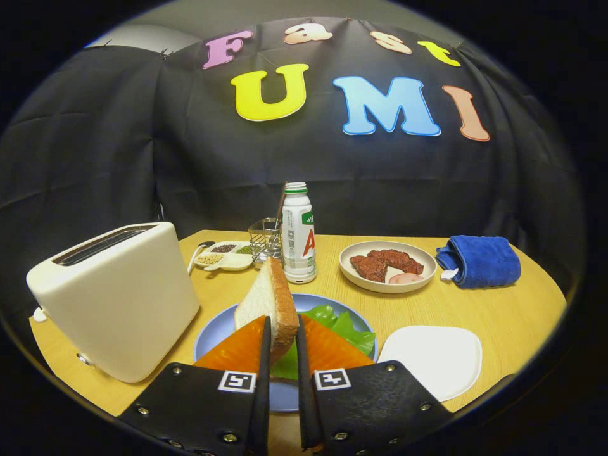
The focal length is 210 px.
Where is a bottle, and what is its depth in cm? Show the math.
Location: (298, 234)
Opposite edges: (281, 234), (313, 232)
Apparent size = sqrt((313 - 281)^2 + (234 - 232)^2) = 32 px
Real size: about 5.7 cm
Depth = focal length * real size / apparent size = 210 * 5.7 / 32 = 37.4 cm
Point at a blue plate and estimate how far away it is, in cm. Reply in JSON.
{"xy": [214, 335], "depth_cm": 21.3}
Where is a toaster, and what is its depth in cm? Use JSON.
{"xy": [122, 297], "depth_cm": 14.3}
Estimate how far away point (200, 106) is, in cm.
68.0
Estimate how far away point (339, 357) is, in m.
0.082
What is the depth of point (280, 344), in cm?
11.4
